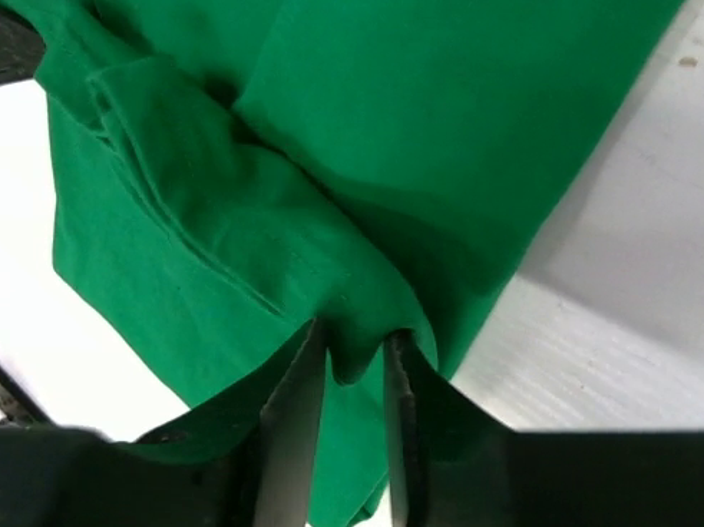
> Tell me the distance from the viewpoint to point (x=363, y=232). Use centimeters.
About 16.7cm from the camera.
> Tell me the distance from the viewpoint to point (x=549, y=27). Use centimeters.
About 11.5cm from the camera.
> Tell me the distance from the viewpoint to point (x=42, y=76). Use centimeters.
About 21.2cm from the camera.
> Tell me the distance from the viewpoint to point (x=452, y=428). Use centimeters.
About 7.9cm from the camera.
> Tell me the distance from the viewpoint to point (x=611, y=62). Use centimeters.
About 11.4cm from the camera.
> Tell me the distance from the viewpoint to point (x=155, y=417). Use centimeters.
About 38.1cm from the camera.
